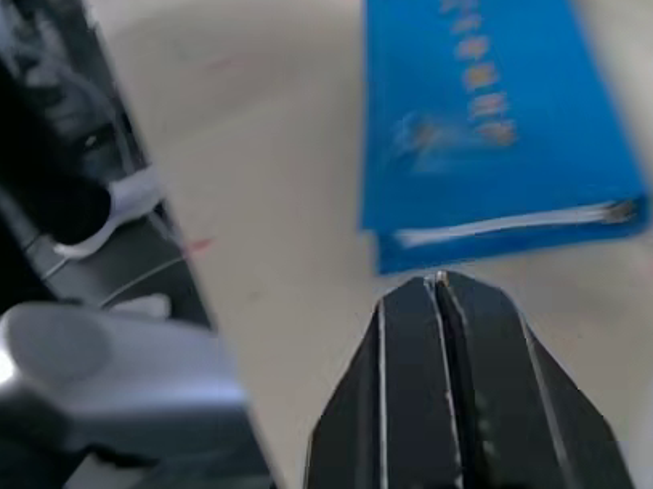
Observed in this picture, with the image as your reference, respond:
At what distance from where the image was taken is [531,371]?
0.067m

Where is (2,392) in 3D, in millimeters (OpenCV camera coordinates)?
(-174, 79, 347)

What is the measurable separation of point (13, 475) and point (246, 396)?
0.586 feet

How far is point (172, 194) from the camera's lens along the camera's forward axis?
0.811ft

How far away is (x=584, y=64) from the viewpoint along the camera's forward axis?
8.03 inches

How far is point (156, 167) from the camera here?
261 millimetres

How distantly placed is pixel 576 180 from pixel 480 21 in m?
0.085

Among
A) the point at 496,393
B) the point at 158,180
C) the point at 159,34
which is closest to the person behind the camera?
the point at 496,393

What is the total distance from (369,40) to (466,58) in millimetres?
41

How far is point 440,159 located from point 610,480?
144 millimetres

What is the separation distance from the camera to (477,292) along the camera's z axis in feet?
0.264

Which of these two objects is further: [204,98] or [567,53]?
[204,98]

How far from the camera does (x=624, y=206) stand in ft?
0.568

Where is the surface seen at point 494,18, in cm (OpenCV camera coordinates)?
(6.2, -8.4, 23.0)

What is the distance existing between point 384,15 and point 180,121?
9.8cm

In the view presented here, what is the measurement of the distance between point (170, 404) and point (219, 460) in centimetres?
6.8

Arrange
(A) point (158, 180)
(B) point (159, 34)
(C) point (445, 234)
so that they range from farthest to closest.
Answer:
(B) point (159, 34) > (A) point (158, 180) > (C) point (445, 234)

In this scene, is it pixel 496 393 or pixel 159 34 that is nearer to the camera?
pixel 496 393

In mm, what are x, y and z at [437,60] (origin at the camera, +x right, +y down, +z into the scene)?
(39, -66, 222)

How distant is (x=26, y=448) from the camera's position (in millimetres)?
334

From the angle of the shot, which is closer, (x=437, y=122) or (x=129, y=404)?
(x=437, y=122)

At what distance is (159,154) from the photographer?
266 mm

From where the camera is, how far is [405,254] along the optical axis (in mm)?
191
